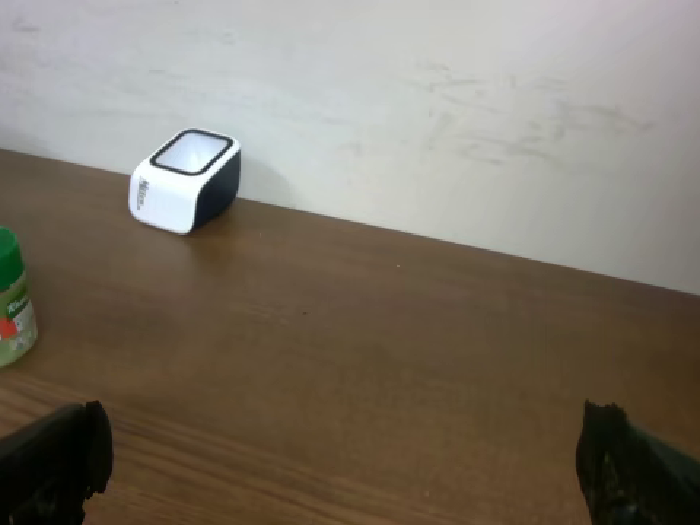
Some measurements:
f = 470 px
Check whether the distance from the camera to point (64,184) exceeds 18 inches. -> Yep
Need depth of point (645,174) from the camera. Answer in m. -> 0.558 meters
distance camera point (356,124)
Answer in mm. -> 586 millimeters
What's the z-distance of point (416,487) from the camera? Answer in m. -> 0.293 meters
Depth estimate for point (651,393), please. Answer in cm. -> 41.8 centimeters
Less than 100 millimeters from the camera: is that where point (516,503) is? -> Nope
